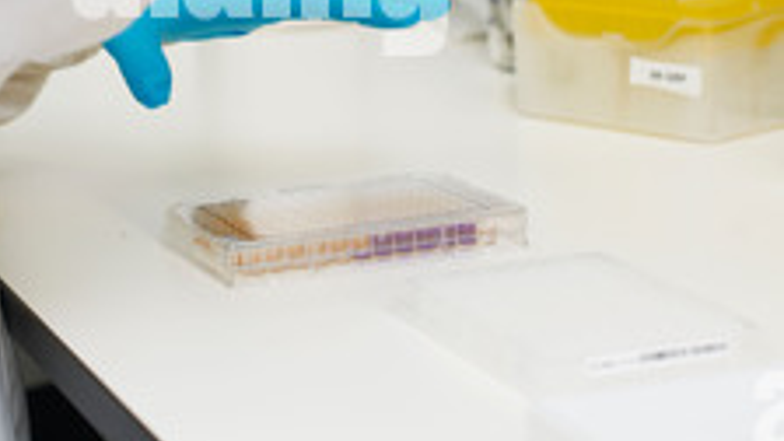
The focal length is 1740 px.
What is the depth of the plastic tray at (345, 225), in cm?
101.2
